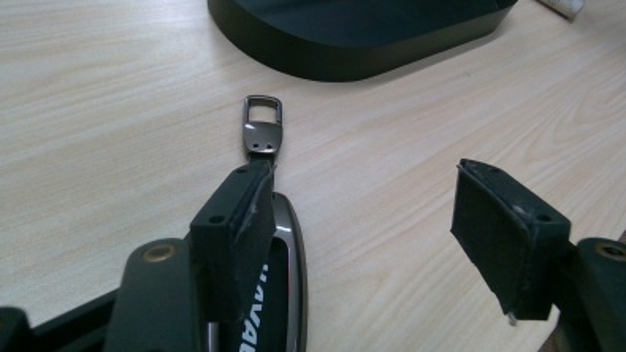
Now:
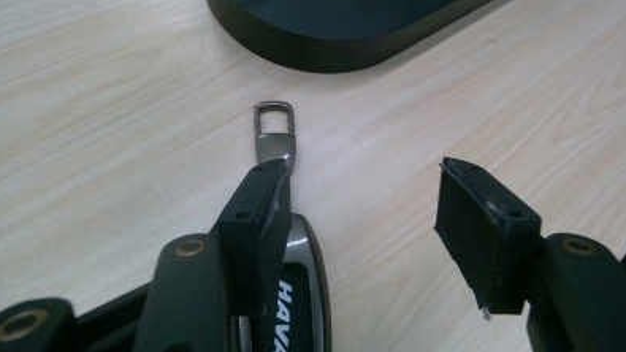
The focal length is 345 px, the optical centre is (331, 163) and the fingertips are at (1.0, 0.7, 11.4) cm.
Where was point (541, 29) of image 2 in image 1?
[508, 70]
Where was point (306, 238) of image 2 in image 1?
[290, 221]
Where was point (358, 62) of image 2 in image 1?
[347, 73]
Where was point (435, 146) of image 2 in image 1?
[416, 154]
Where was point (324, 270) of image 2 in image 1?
[304, 255]
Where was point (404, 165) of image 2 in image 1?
[387, 167]
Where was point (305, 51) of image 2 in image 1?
[297, 54]
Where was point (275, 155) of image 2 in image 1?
[260, 146]
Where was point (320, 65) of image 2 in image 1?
[311, 71]
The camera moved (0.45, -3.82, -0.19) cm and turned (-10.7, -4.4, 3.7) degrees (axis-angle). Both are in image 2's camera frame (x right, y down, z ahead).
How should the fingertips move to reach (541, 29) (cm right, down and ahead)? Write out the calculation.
In image 1: (508, 70)
Lens distortion: small
Corrected for the turn = (508, 70) rotated by (10.7, 4.4, -3.7) degrees = (549, -24)
Parallax in y = -24 - 29 = -53 px
Pixels from centre = -24 - 163 = -187 px
Depth = (focal length × move down - pixels from centre × move ahead) / parallax = (345 × (-3.82) - (-187) × (-0.19)) / (-53) = (-1317.9 - 35.53) / (-53) = -1353.43 / (-53) = 25.5 cm
Right of the camera ≈ 15.7 cm
Down from the camera ≈ -10.0 cm
From the fingertips = (right, down, depth) - fingertips = (15.7, -10.0, 25.5) - (1.0, 0.7, 11.4) = (14.7, -10.7, 14.1) cm
If I closed now, would that point be between the fingertips? no
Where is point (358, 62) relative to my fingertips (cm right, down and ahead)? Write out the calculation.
In image 1: (347, 73)
Lens distortion: small
Corrected for the turn = (347, 73) rotated by (10.7, 4.4, -3.7) degrees = (367, -3)
Parallax in y = -3 - 62 = -65 px
Pixels from centre = -3 - 163 = -166 px
Depth = (focal length × move down - pixels from centre × move ahead) / parallax = (345 × (-3.82) - (-166) × (-0.19)) / (-65) = (-1317.9 - 31.54) / (-65) = -1349.44 / (-65) = 20.8 cm
Right of the camera = (x - centre x) × depth / focal length = (358 - 331) × 20.8 / 345 = 1.6 cm
Down from the camera = (y - centre y) × depth / focal length = (62 - 163) × 20.8 / 345 = -6.1 cm
From the fingertips = (right, down, depth) - fingertips = (1.6, -6.1, 20.8) - (1.0, 0.7, 11.4) = (0.6, -6.8, 9.4) cm
If I closed now, would that point be between the fingertips? no
